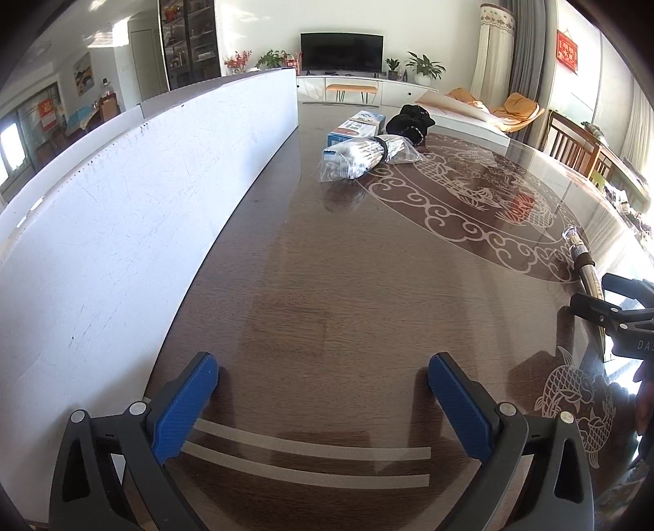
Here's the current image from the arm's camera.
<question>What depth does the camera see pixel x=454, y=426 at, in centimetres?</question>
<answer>roughly 7.5 centimetres</answer>
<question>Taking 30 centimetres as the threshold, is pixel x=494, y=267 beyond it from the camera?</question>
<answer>no</answer>
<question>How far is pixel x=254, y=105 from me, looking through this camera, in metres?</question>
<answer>roughly 0.177 metres</answer>
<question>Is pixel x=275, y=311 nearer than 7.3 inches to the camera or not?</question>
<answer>yes</answer>
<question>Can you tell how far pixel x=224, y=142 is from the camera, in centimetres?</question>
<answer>roughly 14.9 centimetres</answer>
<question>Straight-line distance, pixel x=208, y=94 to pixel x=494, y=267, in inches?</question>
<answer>roughly 8.8 inches</answer>
